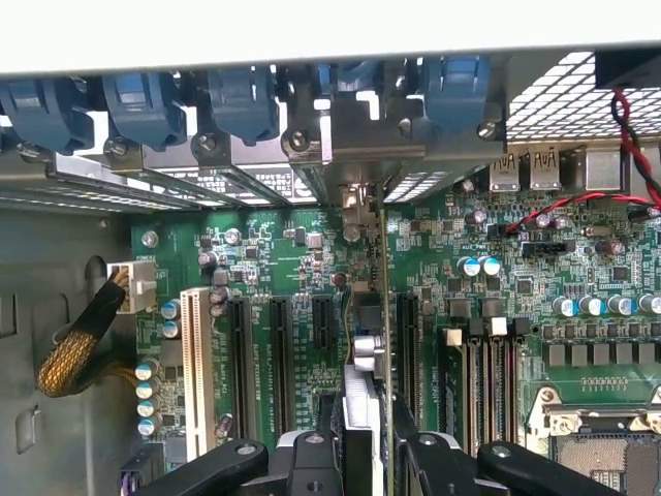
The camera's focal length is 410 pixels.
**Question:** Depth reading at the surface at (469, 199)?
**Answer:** 19.7 centimetres or so.

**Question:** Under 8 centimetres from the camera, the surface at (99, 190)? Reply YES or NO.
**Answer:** NO

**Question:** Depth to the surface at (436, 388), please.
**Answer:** I'd say 20.1 centimetres.

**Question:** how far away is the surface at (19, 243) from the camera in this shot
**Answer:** The depth is 14.3 centimetres.

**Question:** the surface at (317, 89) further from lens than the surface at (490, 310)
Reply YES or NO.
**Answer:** NO

